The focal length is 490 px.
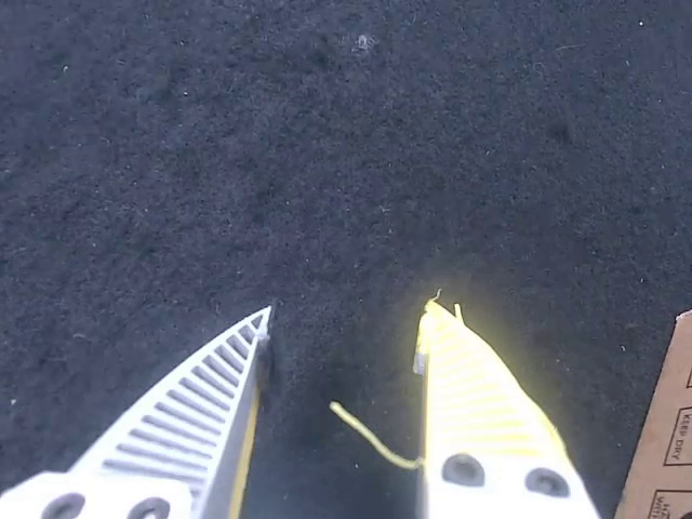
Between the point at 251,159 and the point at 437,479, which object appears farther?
the point at 251,159

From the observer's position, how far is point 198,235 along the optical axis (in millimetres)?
177

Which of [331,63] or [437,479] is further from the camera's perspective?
[331,63]

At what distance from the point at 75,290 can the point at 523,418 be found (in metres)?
0.14

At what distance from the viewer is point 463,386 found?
0.10 metres

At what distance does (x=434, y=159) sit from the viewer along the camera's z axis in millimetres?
214

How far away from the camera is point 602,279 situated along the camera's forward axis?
0.20m

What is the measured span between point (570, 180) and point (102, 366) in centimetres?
20.5

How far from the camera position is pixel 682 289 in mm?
211

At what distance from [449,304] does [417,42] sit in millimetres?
135

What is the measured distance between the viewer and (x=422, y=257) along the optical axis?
0.626 feet

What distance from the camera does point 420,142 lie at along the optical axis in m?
0.22

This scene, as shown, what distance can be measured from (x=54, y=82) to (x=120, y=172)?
0.05 meters

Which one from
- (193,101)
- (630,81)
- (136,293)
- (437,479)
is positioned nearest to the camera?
(437,479)

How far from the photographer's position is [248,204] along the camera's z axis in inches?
7.32

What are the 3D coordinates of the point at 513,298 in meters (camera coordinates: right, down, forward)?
(0.070, 0.018, 0.192)

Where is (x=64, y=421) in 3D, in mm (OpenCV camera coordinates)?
(-79, 49, 145)

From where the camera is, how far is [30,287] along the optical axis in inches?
6.23

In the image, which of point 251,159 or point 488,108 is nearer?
point 251,159

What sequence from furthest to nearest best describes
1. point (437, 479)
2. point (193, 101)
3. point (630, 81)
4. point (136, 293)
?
1. point (630, 81)
2. point (193, 101)
3. point (136, 293)
4. point (437, 479)

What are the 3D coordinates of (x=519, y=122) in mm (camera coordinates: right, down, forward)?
(88, -62, 234)

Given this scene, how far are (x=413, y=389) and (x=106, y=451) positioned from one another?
0.11m

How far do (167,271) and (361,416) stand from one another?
0.08 m
